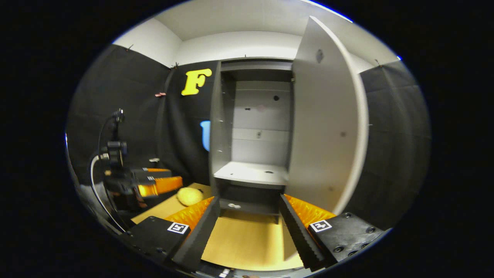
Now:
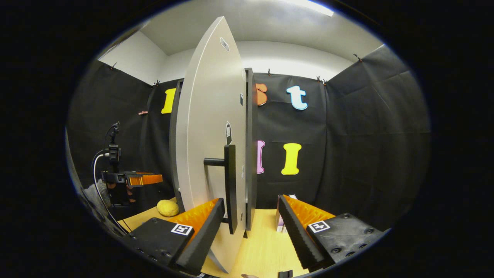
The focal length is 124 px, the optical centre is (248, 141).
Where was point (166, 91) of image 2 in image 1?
[187, 73]
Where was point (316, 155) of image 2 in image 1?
hidden
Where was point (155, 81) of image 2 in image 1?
[173, 63]
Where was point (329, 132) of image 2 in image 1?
hidden
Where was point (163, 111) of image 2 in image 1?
[183, 92]
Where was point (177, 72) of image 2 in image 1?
[199, 56]
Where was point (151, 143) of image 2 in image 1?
[169, 126]
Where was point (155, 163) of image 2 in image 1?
[173, 147]
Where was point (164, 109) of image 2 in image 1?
[186, 91]
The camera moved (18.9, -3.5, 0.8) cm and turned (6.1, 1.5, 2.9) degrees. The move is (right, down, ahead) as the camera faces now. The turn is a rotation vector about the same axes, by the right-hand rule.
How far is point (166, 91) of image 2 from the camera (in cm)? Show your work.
Same point in image 1: (187, 73)
Lens distortion: too large to triangulate
Depth by eye: about 96.7 cm
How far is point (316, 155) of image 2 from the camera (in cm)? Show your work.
Same point in image 1: hidden, so can't triangulate
Depth by eye: about 90.0 cm
